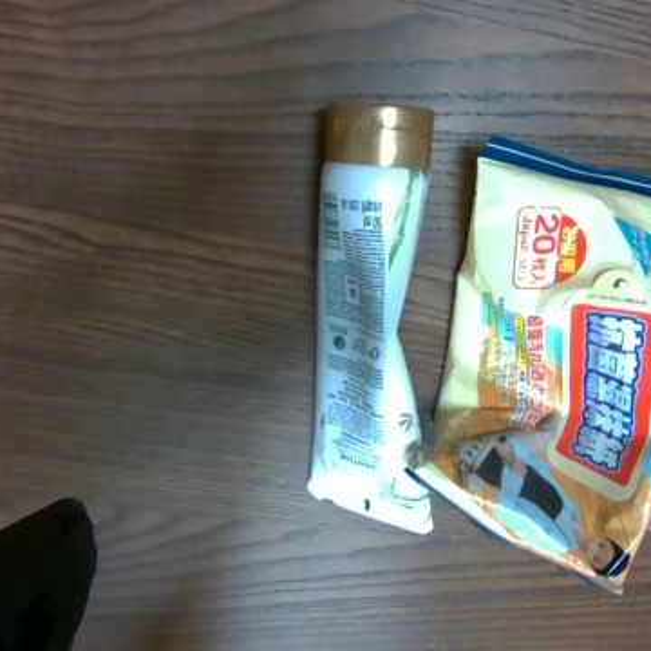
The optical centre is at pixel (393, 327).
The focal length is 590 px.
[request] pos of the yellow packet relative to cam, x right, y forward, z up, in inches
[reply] (3.4, 10.9, 0.7)
